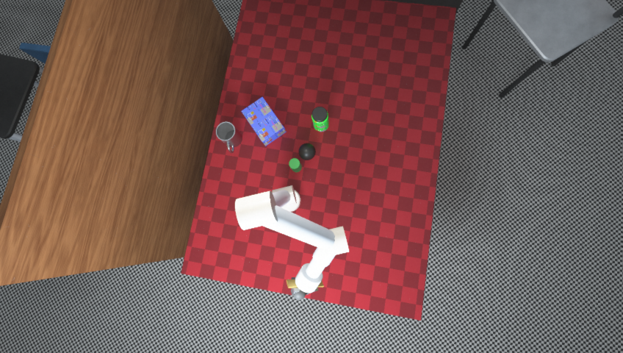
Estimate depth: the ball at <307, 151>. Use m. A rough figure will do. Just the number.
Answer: 1.2
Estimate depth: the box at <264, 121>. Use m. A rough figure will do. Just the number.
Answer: 1.3
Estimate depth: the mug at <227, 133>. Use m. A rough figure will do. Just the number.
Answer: 1.3
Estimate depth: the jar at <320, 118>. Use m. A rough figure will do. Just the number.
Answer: 1.2
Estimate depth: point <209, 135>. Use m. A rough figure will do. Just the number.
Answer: 1.8
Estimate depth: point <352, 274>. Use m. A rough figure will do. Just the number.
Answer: 1.2
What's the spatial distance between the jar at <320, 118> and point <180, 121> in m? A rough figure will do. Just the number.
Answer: 0.7
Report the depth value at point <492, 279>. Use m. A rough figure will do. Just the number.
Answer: 1.8
